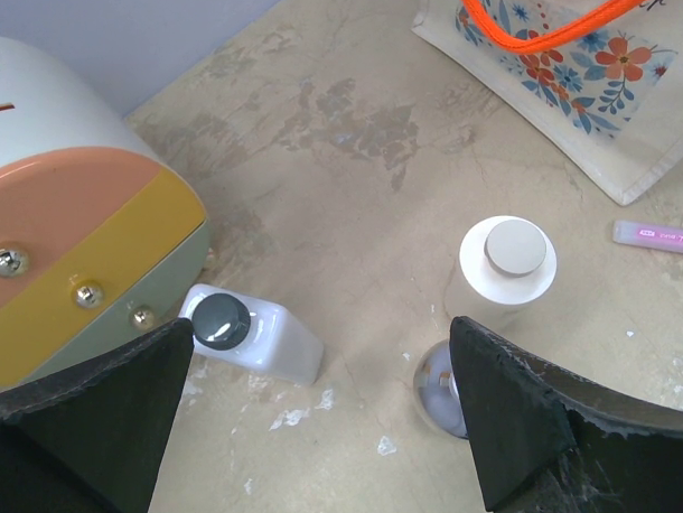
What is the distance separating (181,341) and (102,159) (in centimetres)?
20.3

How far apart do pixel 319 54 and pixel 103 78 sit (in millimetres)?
272

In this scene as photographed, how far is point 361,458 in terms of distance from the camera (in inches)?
15.78

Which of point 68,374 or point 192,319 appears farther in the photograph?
point 192,319

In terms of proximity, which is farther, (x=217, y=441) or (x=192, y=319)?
(x=217, y=441)

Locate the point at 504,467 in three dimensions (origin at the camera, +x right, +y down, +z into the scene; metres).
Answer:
(0.038, 0.049, 0.100)

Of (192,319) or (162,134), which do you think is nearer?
(192,319)

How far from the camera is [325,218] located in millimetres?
489

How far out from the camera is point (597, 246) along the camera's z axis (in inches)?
17.26

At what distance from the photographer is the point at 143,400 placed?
0.111 meters

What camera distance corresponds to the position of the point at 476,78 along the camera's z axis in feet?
1.730

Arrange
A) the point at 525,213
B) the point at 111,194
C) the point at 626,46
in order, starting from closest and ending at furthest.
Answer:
1. the point at 111,194
2. the point at 626,46
3. the point at 525,213

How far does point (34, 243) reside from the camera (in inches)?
11.25

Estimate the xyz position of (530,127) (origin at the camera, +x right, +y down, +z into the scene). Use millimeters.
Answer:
(217, -149, 496)

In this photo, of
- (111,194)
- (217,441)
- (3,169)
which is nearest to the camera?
(3,169)

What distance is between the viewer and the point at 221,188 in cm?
52.1

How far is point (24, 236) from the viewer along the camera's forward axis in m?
0.278

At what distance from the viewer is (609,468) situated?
6.2cm

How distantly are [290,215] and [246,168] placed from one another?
0.087 m

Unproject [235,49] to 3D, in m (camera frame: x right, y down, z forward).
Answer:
(-0.146, -0.284, 0.595)

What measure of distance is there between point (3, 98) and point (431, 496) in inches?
17.75

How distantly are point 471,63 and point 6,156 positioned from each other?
0.477 meters

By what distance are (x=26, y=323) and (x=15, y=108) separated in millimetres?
154
